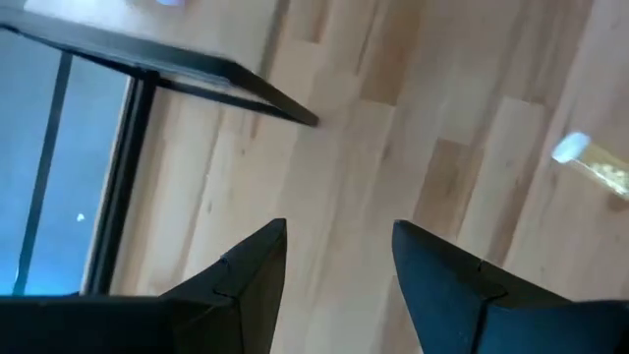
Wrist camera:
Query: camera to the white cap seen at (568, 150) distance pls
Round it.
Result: 0.27 m, roughly.
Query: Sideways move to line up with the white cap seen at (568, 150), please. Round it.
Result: 0.20 m to the right, more or less.
